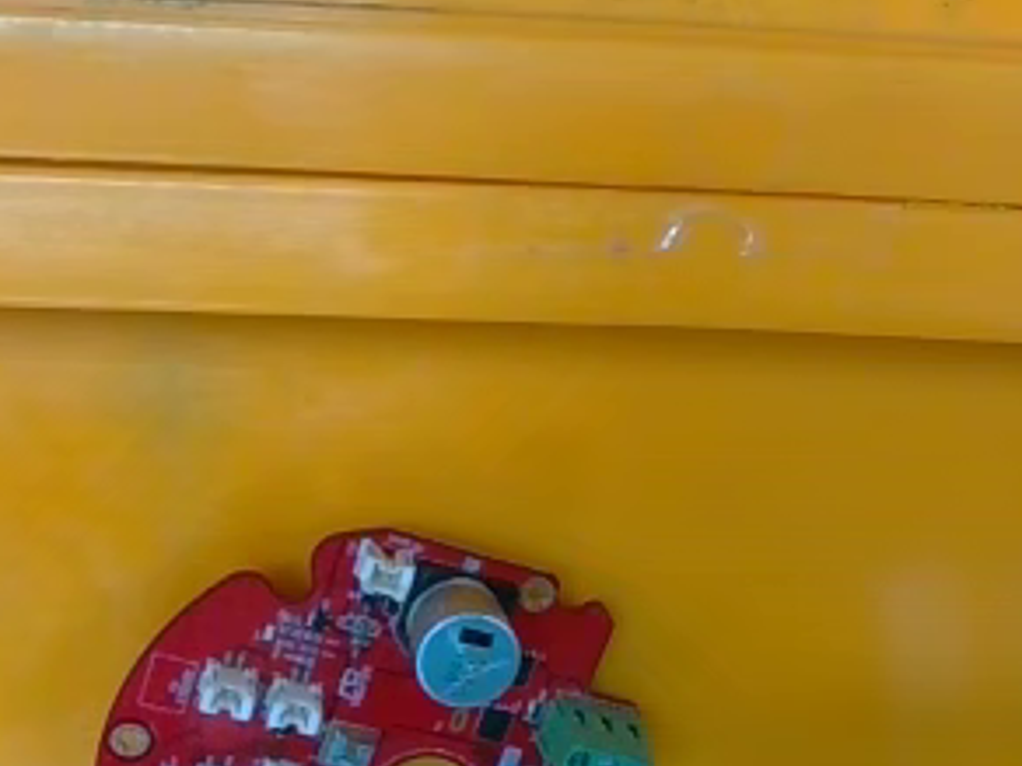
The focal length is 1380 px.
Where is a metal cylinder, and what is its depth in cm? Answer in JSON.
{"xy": [460, 645], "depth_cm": 20.8}
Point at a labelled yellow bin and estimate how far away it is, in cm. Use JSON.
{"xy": [950, 180], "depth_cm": 15.2}
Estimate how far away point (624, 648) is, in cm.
23.7
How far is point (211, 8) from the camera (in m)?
0.200
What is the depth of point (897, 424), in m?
0.227
